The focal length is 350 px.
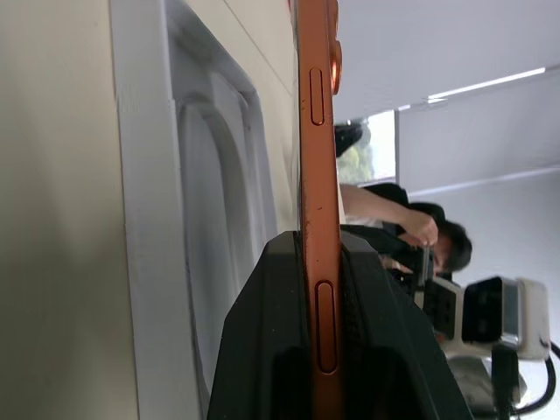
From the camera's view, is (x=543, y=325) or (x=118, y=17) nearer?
(x=118, y=17)

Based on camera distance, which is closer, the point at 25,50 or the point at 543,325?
the point at 25,50

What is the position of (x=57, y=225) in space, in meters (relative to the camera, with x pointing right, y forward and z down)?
(-0.054, 0.084, 0.003)

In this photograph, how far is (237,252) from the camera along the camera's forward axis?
18.5 cm

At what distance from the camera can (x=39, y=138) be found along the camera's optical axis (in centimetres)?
8.3

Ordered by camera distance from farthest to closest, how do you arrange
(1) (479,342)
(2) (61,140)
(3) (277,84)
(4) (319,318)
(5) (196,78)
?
1. (3) (277,84)
2. (1) (479,342)
3. (5) (196,78)
4. (2) (61,140)
5. (4) (319,318)

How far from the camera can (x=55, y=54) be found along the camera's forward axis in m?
0.09

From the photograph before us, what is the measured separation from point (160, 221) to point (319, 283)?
0.226ft

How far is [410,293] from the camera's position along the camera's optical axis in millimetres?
263

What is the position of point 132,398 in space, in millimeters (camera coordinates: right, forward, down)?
(-41, 96, 52)

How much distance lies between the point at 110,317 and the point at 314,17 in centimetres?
9.9

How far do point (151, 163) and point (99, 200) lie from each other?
27 mm

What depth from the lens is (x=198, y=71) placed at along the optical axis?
0.17 metres

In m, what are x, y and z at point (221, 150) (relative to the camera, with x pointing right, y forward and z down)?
(-0.031, 0.185, -0.033)

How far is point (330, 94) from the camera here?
8.6 centimetres

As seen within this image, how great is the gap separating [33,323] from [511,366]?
24.2cm

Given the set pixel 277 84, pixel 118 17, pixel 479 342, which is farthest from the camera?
pixel 277 84

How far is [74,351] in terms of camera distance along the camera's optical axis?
82 mm

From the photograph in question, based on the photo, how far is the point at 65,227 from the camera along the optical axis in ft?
0.28

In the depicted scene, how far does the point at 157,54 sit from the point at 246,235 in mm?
103

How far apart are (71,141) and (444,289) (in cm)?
25.2

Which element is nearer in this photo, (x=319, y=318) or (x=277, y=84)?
(x=319, y=318)

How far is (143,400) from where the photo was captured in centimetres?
9.9
